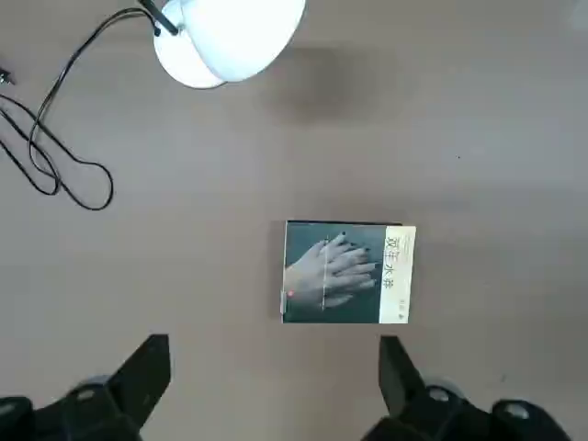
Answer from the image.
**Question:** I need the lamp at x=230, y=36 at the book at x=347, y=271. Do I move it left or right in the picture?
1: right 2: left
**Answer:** 1

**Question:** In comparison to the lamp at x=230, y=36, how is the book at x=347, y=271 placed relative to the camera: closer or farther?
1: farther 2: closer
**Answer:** 1

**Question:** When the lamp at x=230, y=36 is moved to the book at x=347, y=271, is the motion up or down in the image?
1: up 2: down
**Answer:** 2

